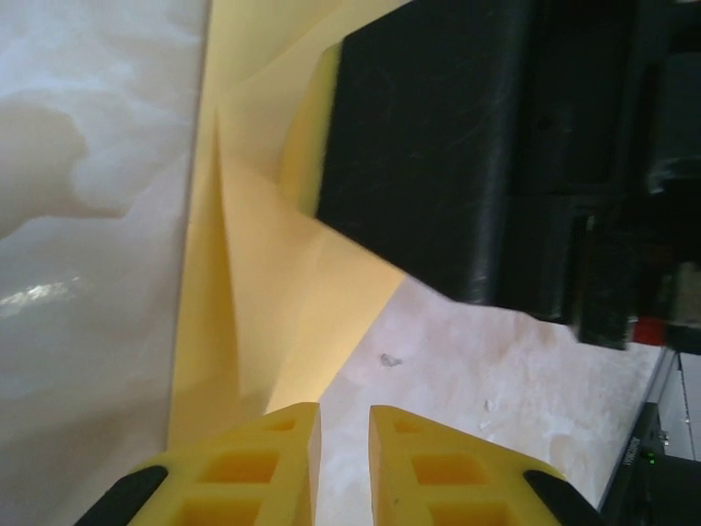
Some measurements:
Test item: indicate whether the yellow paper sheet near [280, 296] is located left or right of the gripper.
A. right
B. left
B.
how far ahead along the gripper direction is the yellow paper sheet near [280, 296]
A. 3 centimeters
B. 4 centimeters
B.
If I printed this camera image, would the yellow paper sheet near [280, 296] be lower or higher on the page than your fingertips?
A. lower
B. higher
B.
